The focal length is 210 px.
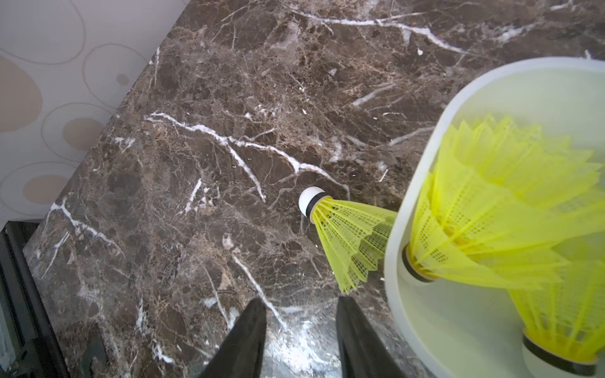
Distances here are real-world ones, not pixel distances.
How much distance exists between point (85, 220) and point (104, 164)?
0.252 ft

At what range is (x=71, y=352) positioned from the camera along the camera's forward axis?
25.3cm

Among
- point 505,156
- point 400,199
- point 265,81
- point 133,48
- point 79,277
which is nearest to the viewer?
point 505,156

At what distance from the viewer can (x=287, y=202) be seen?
0.686 ft

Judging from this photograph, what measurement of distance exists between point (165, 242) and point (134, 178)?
10.7 cm

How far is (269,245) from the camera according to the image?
205 millimetres

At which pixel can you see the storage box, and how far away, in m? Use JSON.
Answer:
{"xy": [396, 262], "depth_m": 0.111}

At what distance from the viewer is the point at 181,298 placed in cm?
22.2

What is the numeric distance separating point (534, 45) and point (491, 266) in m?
0.192

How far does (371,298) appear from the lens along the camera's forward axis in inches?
6.65

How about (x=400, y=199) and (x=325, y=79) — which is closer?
(x=400, y=199)

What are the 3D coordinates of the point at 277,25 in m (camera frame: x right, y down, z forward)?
(-0.030, -0.190, 0.267)

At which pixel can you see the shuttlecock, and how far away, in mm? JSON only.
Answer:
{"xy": [350, 239], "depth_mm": 134}

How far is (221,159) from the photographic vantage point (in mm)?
246

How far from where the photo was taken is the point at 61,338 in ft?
0.861

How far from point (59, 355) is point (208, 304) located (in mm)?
221

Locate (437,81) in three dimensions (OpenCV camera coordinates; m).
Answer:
(0.123, -0.089, 0.191)

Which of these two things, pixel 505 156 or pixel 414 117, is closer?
pixel 505 156

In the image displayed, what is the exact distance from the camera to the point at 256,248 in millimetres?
208
